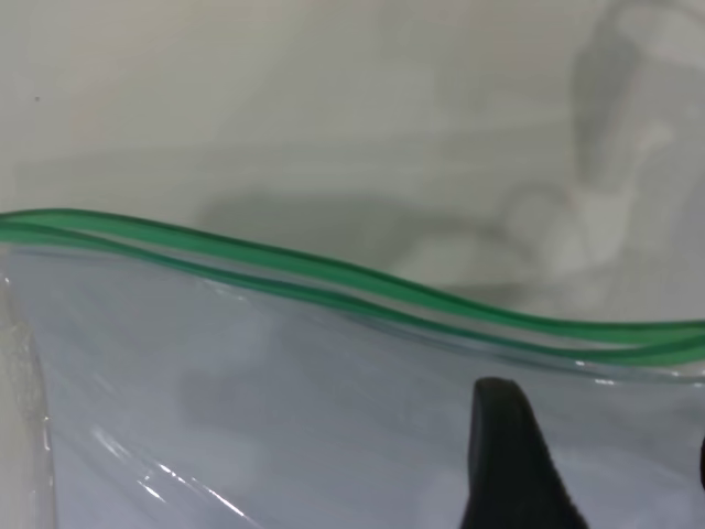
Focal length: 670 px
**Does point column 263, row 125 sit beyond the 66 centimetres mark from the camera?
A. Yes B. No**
B

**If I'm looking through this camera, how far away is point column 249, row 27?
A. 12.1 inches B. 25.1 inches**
A

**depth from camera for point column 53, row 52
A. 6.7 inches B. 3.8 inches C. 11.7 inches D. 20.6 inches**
C

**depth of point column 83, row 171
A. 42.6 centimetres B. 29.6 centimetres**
B

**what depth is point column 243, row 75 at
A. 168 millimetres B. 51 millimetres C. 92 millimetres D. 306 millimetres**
D

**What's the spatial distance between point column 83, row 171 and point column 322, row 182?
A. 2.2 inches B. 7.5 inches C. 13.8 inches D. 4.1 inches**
D

